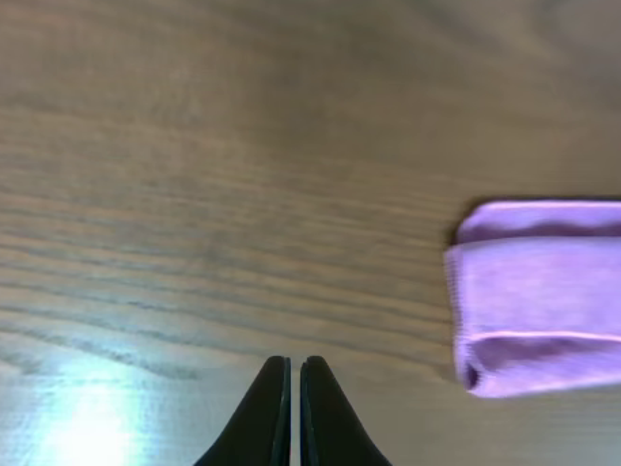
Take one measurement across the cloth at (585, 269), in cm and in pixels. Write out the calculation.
True size ≈ 12.6 cm
Endpoints: (585, 201), (585, 386)
Size in pixels = 386 - 201 = 185 px
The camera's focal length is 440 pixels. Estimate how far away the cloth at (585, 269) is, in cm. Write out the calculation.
Depth = focal length · true size / size in pixels = 440 · 12.6 / 185 = 30.0 cm
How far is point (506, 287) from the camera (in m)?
0.289
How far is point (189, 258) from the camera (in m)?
0.253
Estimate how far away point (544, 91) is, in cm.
29.5
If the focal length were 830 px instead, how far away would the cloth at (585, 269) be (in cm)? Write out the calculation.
Depth = focal length · true size / size in pixels = 830 · 12.6 / 185 = 56.5 cm
